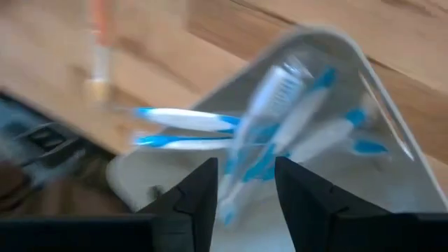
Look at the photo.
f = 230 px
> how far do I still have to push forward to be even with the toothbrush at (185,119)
about 5.8 cm
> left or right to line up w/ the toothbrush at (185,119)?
left
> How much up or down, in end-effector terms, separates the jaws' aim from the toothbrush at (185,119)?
0.3 cm up
